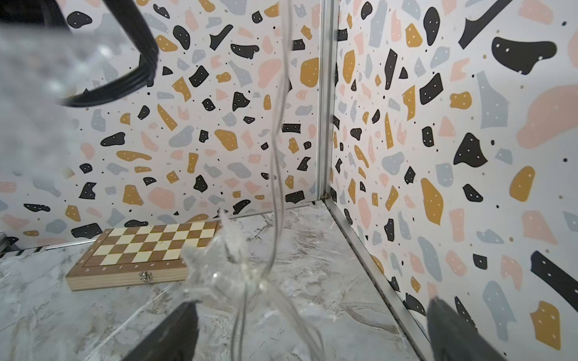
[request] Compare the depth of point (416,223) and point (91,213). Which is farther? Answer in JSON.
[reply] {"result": "point (91,213)"}
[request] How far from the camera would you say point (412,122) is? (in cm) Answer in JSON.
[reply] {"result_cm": 37.8}
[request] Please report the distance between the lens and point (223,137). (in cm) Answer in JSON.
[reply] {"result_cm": 65.6}
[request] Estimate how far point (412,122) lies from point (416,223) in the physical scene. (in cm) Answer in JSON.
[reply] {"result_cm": 14.6}
